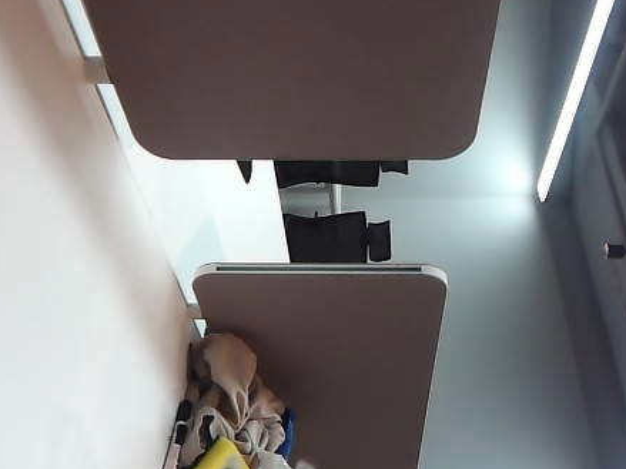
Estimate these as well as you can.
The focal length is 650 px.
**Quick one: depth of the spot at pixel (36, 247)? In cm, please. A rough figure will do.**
~48 cm

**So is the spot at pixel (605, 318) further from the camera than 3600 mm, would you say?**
yes

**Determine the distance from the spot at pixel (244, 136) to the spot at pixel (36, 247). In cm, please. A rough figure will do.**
~21 cm

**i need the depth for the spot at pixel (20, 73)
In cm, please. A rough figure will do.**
~46 cm

